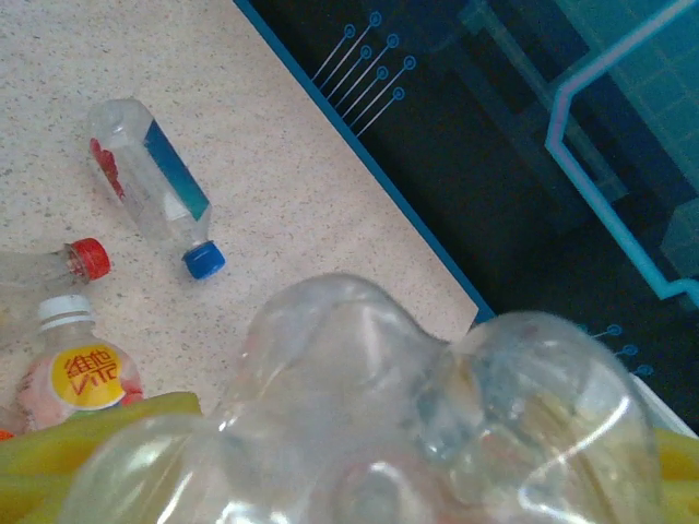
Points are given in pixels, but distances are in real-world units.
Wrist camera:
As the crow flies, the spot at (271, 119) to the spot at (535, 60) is 32.5 cm.
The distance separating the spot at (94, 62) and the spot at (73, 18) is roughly 5.6 cm.
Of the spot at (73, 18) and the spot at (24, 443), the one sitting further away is the spot at (73, 18).
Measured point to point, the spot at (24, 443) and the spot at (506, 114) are 56.9 cm apart.
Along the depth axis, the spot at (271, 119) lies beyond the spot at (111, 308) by 21.1 cm.
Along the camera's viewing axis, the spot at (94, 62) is 42.2 cm out.
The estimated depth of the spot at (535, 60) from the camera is 48.9 cm.
